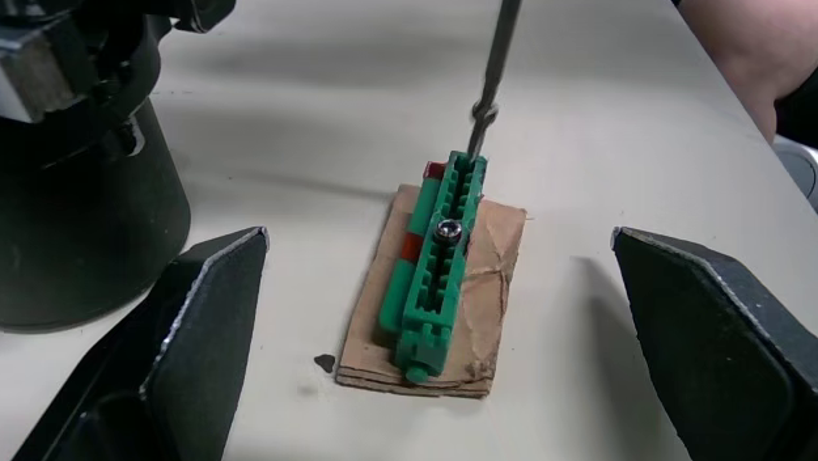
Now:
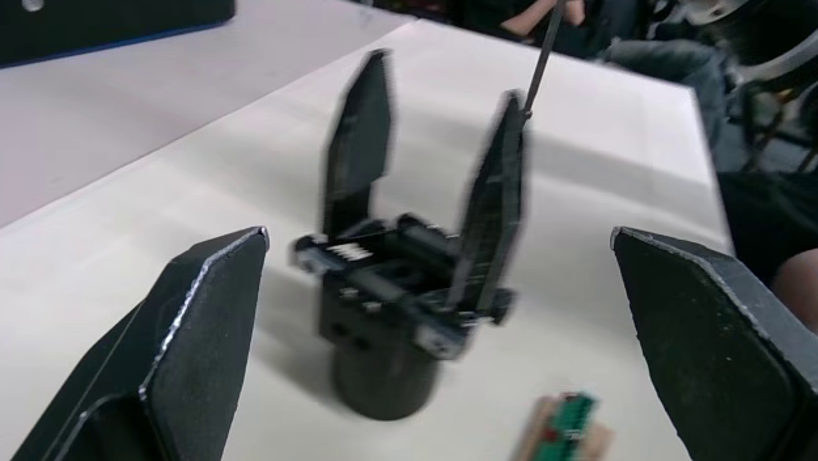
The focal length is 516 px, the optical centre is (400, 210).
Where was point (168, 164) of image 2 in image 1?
out of view
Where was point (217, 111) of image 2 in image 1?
out of view
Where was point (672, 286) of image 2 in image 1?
on the gripper
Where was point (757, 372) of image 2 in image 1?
on the gripper
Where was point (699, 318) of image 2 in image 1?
on the gripper
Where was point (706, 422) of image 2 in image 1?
on the gripper
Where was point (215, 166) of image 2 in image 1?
out of view
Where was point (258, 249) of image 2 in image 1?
on the gripper
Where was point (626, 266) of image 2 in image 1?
on the gripper
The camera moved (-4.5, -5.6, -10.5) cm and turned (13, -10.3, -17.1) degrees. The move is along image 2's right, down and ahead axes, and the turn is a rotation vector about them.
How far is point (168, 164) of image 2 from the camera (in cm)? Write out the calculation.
In image 1: out of view, so can't triangulate
Estimated depth ≈ 34.8 cm
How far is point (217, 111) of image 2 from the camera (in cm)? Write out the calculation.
In image 1: out of view, so can't triangulate
Estimated depth ≈ 42.3 cm
